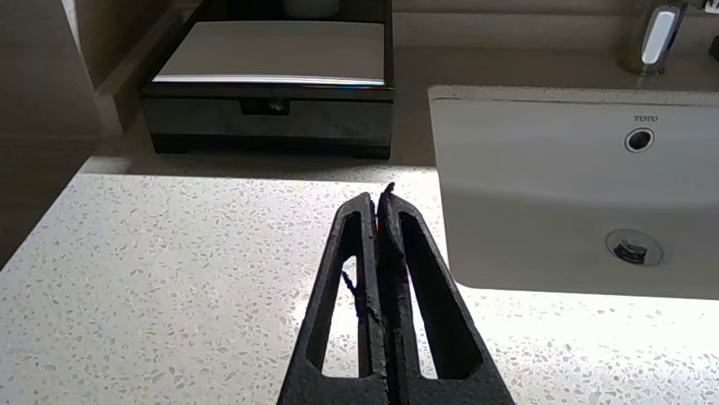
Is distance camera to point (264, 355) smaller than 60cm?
Yes.
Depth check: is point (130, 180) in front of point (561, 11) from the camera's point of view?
Yes.
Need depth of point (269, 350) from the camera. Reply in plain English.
About 31.0cm from the camera.
